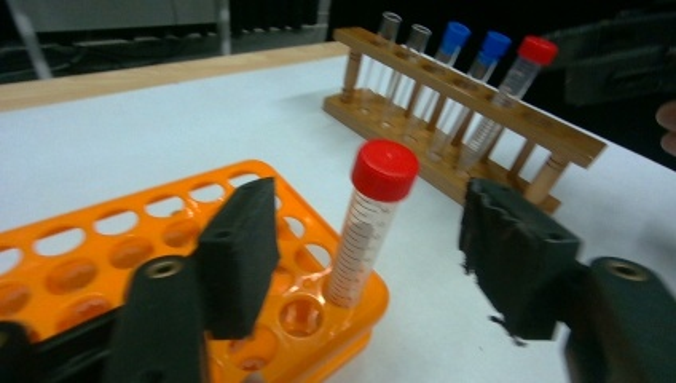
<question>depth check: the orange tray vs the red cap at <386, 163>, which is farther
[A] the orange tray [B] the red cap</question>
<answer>A</answer>
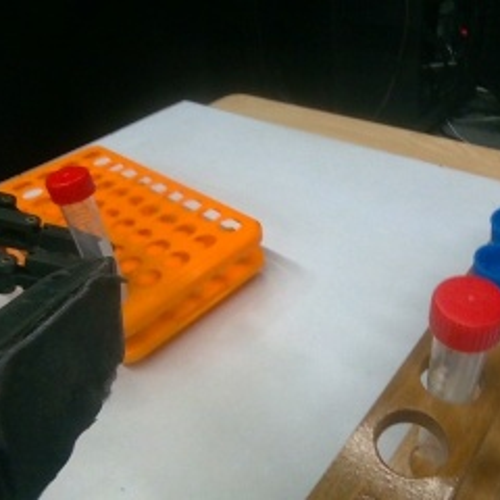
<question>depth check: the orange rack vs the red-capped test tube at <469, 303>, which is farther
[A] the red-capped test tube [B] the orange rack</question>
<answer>B</answer>
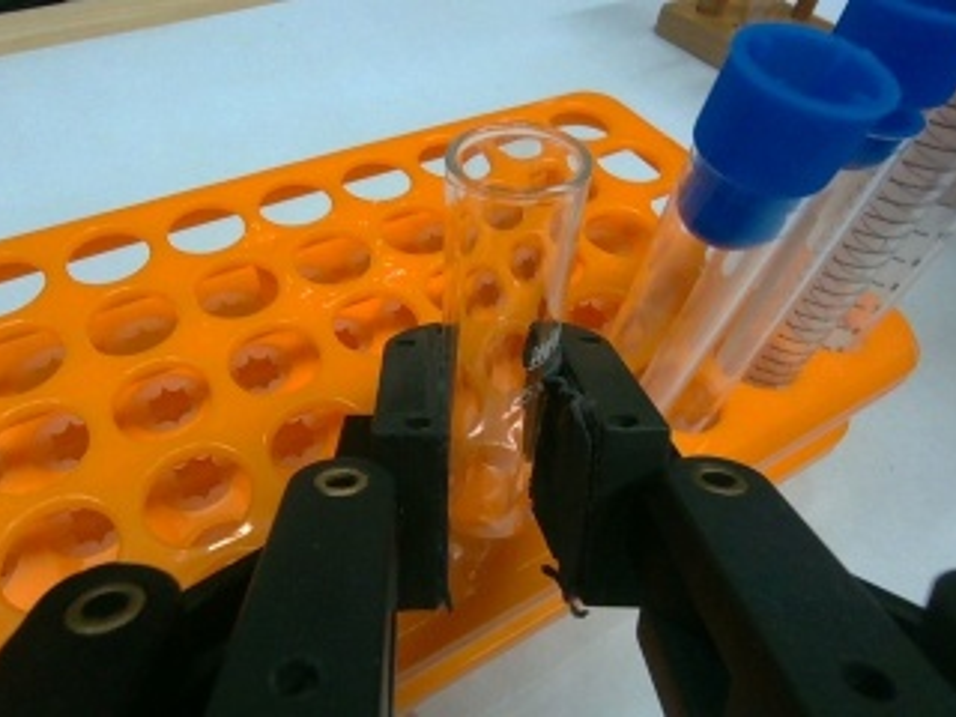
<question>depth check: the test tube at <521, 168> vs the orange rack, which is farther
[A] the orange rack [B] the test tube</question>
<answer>A</answer>
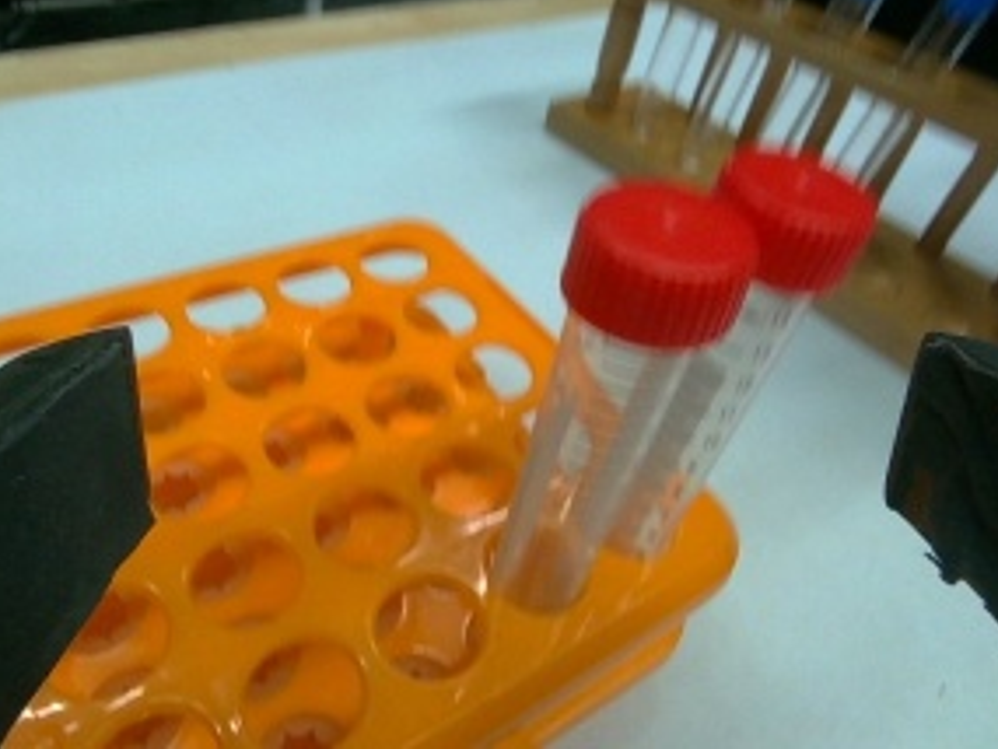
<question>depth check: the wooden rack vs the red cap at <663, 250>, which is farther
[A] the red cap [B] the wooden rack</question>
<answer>B</answer>
